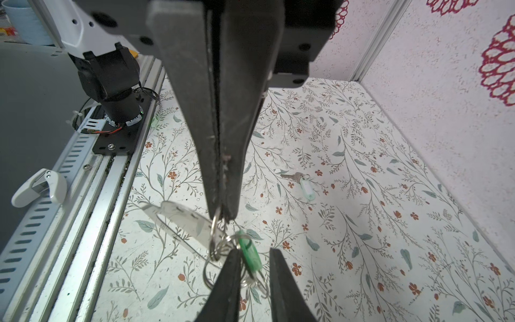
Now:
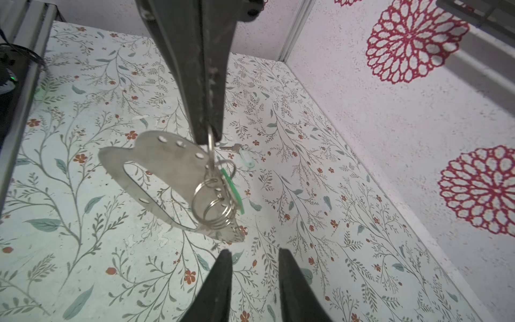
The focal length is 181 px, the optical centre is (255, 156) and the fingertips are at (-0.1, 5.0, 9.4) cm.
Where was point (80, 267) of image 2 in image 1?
[162, 267]
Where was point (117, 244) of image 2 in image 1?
[188, 254]
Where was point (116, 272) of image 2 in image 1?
[185, 279]
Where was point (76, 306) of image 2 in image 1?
[156, 299]
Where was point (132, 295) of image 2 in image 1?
[193, 305]
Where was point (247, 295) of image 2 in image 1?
out of view
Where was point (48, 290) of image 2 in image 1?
[141, 280]
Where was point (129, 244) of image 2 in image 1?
[196, 256]
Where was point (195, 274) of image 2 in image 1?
[246, 302]
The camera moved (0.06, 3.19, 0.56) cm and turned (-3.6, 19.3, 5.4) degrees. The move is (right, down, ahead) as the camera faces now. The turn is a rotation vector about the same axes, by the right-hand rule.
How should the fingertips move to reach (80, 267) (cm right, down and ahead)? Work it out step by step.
Same point in image 1: (162, 267)
Lens distortion: small
Corrected for the turn = (162, 267) rotated by (3.6, -19.3, -5.4) degrees = (86, 292)
Shift in y = 292 - 267 = 25 px
Pixels from centre = 292 - 156 = 136 px
Depth = (focal length * move down - pixels from centre * move ahead) / shift = (181 * 3.19 - 136 * 0.56) / 25 = (577.39 - 76.16) / 25 = 501.23 / 25 = 20.0 cm
Right of the camera ~ -19.5 cm
Down from the camera ~ 11.6 cm
From the fingertips = (right, down, depth) - fingertips = (-19.5, 11.6, 20.0) - (-0.1, 5.0, 9.4) = (-19.4, 6.6, 10.6) cm
If I closed now, would that point be between the fingertips? no
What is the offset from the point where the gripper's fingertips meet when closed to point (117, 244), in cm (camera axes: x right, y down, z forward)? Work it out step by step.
Same point in image 1: (188, 254)
Lens distortion: small
Corrected for the turn = (188, 254) rotated by (3.6, -19.3, -5.4) degrees = (122, 267)
Shift in y = 267 - 244 = 23 px
Pixels from centre = 267 - 156 = 111 px
Depth = (focal length * move down - pixels from centre * move ahead) / shift = (181 * 3.19 - 111 * 0.56) / 23 = (577.39 - 62.16) / 23 = 515.23 / 23 = 22.4 cm
Right of the camera ~ -17.3 cm
Down from the camera ~ 10.3 cm
From the fingertips = (right, down, depth) - fingertips = (-17.3, 10.3, 22.4) - (-0.1, 5.0, 9.4) = (-17.2, 5.3, 13.0) cm
If I closed now, would that point be between the fingertips? no
